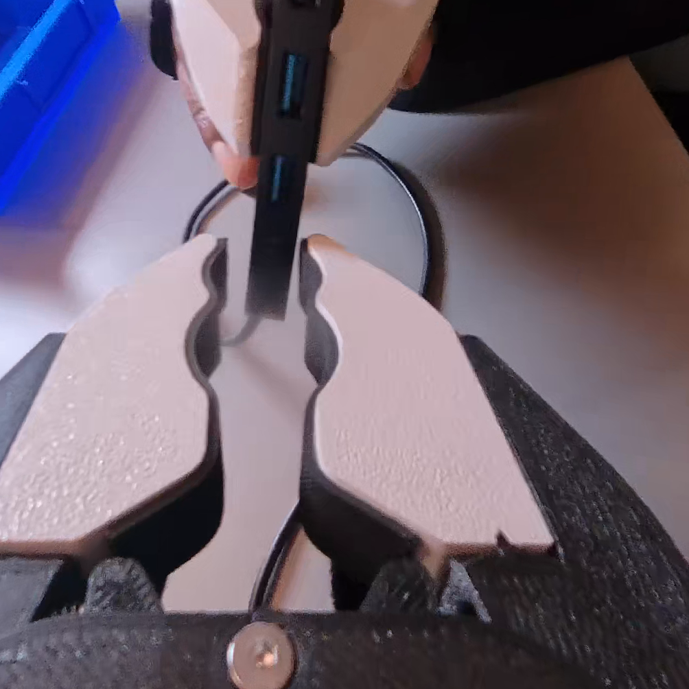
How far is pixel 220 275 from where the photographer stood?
0.118m

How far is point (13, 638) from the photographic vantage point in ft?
0.166

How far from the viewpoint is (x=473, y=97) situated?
270 mm

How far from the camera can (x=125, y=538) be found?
0.065 metres

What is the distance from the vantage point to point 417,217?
0.814ft

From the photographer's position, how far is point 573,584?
2.66 inches

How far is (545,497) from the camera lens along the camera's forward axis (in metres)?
0.076

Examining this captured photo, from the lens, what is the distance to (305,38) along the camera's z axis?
101 millimetres
